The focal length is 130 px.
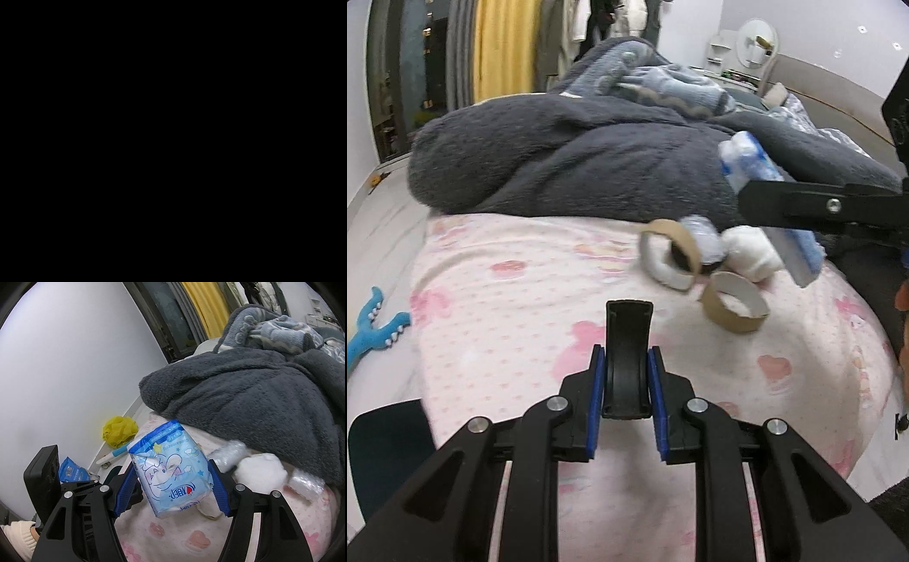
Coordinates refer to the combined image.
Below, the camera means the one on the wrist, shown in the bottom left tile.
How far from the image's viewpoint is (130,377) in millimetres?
1499

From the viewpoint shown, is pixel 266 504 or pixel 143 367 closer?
pixel 266 504

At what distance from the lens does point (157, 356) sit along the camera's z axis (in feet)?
6.640

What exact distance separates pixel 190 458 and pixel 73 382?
1.246m

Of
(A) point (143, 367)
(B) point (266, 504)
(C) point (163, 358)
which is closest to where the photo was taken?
(B) point (266, 504)

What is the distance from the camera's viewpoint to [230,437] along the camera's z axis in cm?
20.4

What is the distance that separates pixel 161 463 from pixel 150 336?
2416 mm

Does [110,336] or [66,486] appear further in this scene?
[110,336]

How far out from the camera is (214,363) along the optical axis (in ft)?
0.928

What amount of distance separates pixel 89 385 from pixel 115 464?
0.768 m

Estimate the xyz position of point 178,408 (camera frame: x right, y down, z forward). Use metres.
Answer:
(0.014, -0.043, 0.287)

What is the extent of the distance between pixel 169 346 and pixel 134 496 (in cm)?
252.2

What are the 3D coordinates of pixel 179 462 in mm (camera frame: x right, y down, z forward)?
(5, 27, 100)

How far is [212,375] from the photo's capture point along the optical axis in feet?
0.857

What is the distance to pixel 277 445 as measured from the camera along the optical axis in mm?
137

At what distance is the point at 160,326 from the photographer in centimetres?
182.2

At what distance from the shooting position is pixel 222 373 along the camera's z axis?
253 millimetres
